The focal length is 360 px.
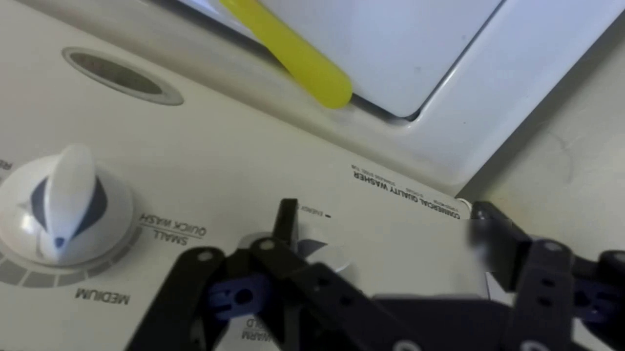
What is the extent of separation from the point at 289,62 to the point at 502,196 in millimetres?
252

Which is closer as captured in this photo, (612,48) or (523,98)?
(523,98)

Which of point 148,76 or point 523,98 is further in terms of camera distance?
point 523,98

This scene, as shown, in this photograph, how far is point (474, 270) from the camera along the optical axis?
24.6 centimetres

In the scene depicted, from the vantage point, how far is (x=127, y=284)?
0.128 meters

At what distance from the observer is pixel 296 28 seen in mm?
200

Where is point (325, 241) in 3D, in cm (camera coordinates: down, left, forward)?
(3.3, -0.5, 18.3)

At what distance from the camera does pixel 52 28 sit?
149mm

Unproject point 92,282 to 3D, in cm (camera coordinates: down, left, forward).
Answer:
(3.6, 7.6, 12.3)

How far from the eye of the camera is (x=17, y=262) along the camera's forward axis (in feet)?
0.371

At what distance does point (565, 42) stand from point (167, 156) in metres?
0.265

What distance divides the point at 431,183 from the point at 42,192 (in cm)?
25.5

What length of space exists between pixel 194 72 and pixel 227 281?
5.22 inches

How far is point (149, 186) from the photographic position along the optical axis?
14.4 cm

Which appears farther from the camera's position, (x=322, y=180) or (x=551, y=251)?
(x=322, y=180)

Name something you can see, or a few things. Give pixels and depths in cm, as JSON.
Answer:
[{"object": "smaller knob", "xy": [329, 253], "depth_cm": 16.1}]

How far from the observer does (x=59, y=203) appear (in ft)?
0.337

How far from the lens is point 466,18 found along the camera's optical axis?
0.222 metres
